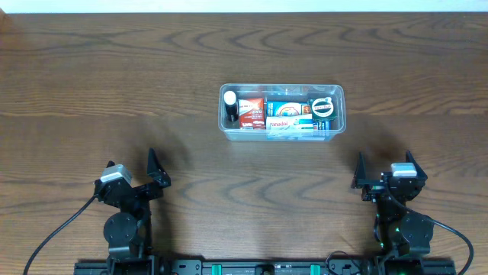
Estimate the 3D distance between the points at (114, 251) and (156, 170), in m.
0.174
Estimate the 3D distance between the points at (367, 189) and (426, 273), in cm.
17.7
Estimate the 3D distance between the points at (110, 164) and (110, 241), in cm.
21.6
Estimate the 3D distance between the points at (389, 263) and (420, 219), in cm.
11.2
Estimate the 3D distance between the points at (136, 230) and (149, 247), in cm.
9.3
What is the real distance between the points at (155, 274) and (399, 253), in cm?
44.5
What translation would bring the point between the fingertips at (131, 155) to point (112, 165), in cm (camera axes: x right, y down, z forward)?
-4.3, 2.2, 0.2
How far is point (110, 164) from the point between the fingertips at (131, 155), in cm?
4.9
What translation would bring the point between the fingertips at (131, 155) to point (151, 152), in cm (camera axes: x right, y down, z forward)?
4.9, -0.8, -2.2
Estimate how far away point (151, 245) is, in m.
0.667
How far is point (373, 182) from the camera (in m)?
0.699
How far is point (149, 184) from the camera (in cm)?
68.6
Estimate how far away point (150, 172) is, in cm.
69.3
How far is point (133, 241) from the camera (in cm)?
59.9
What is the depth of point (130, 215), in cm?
60.0
